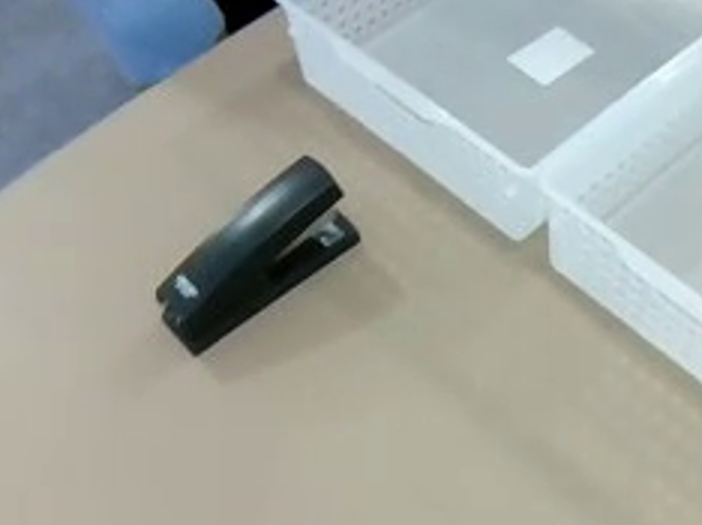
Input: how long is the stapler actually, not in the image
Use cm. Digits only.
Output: 11.6
